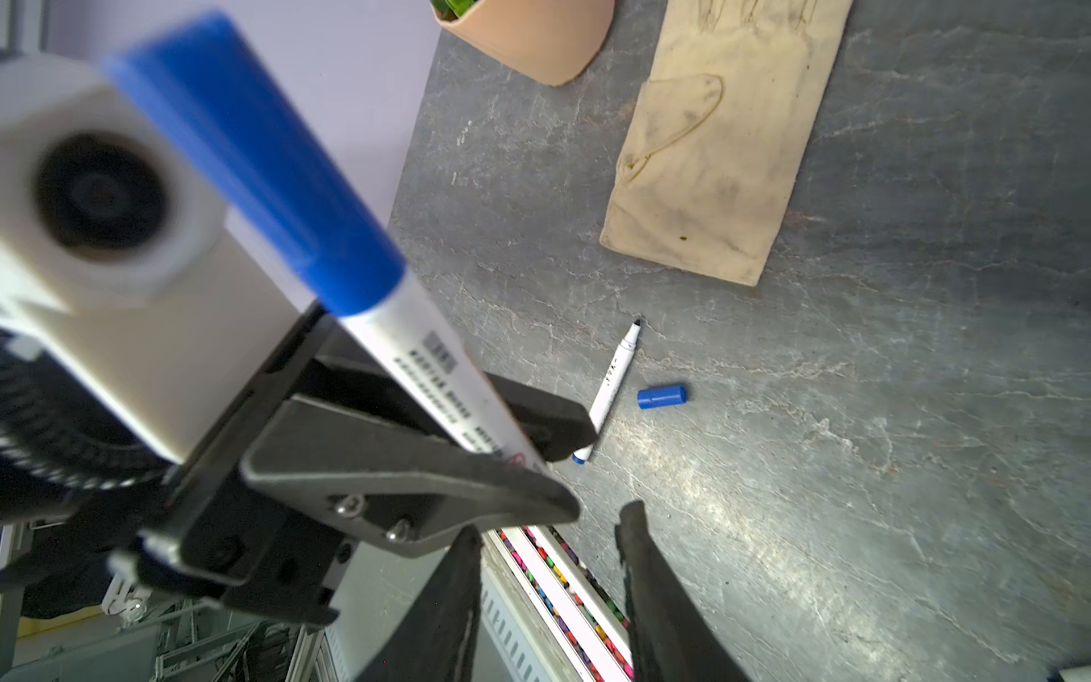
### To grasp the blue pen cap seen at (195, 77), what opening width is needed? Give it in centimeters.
About 1.3 centimeters

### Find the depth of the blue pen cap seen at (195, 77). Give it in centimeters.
About 4.0 centimeters

